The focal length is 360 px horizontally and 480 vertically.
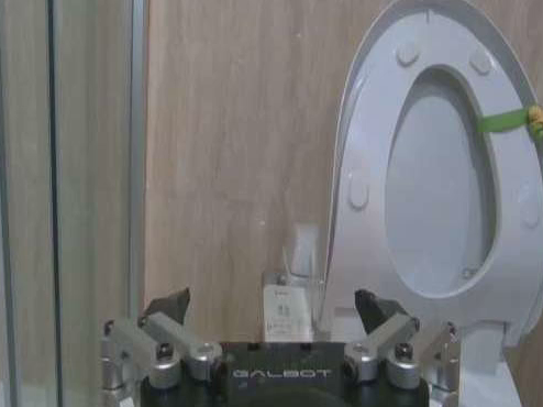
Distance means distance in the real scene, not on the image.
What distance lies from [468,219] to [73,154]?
713 mm

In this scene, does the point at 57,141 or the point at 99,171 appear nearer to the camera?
the point at 57,141

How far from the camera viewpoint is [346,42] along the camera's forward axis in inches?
34.51

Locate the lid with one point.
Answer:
[443, 185]

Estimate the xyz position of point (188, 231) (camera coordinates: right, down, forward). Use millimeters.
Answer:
(-221, 55, 939)

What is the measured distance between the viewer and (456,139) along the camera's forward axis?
657 mm

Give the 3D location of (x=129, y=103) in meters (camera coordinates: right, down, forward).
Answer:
(-0.340, -0.178, 0.833)

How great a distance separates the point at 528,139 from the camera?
0.617m

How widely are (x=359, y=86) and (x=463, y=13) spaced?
222 millimetres

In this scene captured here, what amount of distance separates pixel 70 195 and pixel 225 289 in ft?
1.559

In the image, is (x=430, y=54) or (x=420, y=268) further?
(x=420, y=268)

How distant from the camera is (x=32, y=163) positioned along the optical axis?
0.510m

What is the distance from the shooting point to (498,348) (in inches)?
25.79

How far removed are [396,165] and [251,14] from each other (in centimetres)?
44.2

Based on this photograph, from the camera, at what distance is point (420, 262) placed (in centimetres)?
68.3

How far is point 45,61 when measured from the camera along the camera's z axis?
1.699 ft

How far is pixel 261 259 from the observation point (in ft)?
3.171

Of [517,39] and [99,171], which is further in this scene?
[517,39]
